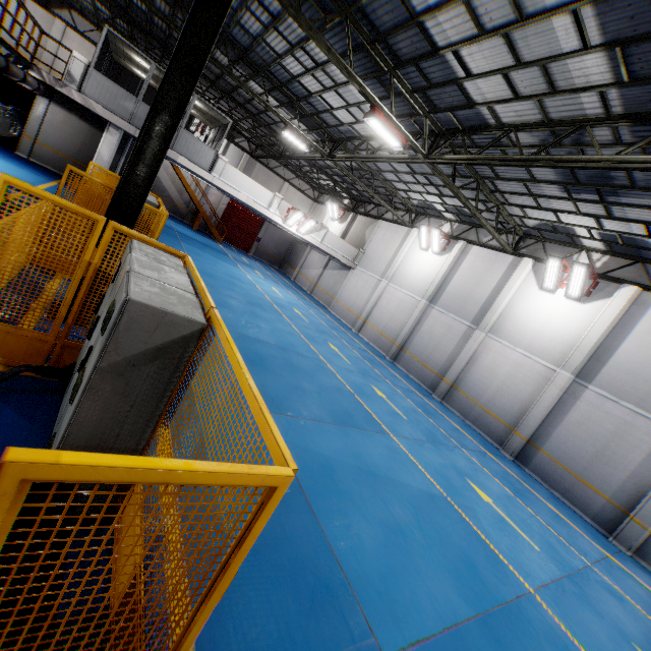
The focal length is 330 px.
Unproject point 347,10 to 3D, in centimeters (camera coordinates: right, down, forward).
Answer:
(58, -837, 866)

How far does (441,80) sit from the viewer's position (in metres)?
9.27

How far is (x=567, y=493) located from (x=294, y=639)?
12.9m

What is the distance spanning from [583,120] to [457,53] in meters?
3.46

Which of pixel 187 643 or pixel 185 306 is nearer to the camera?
pixel 187 643

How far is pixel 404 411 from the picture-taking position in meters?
11.6

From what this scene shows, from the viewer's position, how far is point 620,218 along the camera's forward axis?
10.7 metres

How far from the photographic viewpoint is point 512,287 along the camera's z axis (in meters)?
15.4

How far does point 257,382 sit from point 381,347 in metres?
14.1

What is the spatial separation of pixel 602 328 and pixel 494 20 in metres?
10.9

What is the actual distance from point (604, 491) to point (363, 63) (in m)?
16.3

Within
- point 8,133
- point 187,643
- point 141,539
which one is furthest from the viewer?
point 8,133

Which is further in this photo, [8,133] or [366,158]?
[8,133]

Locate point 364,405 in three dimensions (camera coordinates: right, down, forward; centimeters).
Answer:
(120, 244, 994)

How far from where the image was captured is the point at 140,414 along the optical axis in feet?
9.12

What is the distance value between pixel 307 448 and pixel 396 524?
76.3 inches

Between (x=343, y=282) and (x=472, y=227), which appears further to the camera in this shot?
(x=343, y=282)

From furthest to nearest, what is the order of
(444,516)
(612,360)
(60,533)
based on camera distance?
(612,360)
(444,516)
(60,533)

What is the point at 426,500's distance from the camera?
21.8ft

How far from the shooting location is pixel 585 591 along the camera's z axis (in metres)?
6.68

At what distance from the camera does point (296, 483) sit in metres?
5.01

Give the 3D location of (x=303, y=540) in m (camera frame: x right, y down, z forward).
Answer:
(-0.28, 2.71, 4.10)

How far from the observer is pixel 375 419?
933 cm
